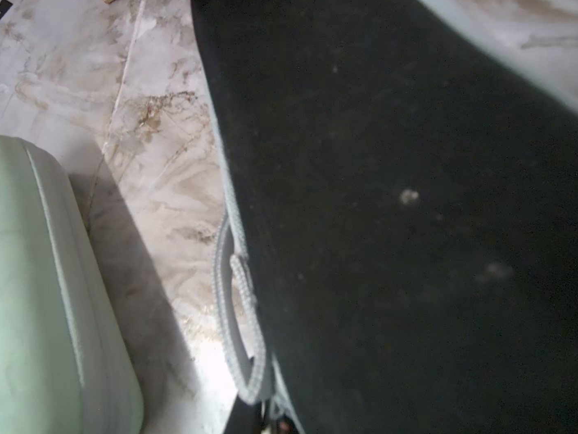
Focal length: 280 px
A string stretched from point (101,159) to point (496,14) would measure 0.209m.
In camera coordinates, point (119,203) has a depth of 0.149m.
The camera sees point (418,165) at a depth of 0.088m.
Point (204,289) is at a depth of 0.117m.
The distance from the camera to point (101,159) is 0.165m.
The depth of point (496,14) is 0.112m.
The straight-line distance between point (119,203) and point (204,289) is 0.077m.
